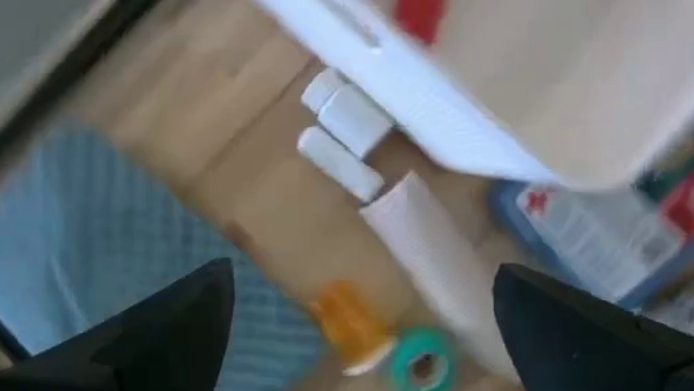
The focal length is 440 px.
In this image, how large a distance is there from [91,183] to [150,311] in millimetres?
299

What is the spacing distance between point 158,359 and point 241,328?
301 millimetres

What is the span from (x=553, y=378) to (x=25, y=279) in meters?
0.38

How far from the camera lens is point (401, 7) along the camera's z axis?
14.25 inches

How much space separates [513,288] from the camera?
0.321 ft

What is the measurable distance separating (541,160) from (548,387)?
0.358 ft

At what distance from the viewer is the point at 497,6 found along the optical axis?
1.200ft

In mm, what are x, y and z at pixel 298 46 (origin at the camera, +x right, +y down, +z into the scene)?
(-43, -130, 381)

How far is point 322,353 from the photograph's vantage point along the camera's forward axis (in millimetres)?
365

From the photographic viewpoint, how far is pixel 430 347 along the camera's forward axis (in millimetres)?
353

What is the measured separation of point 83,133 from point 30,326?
157 millimetres

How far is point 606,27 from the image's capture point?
1.214 ft

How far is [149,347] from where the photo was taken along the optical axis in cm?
6.4

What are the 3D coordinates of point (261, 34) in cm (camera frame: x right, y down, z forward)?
(-7.5, -14.1, 38.2)

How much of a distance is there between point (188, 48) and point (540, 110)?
305 millimetres

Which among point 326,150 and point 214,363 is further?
point 326,150

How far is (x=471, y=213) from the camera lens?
38.2 cm

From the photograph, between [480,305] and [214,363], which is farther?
[480,305]

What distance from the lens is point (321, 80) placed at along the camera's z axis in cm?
37.0

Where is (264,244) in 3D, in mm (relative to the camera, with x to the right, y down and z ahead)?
(-72, 42, 378)

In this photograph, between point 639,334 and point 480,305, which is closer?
point 639,334
